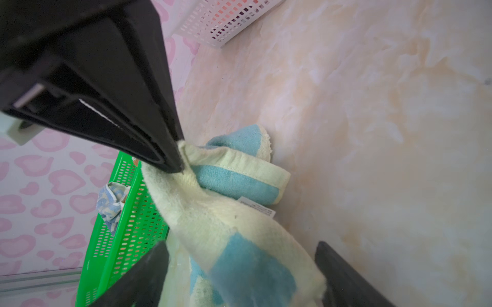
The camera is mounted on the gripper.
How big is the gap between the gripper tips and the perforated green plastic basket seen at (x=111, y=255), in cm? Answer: 27.4 cm
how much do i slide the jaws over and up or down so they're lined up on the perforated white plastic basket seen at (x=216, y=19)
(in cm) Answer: left 3.7 cm / up 14.8 cm
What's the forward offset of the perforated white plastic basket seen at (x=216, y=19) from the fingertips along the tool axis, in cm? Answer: 30.4 cm
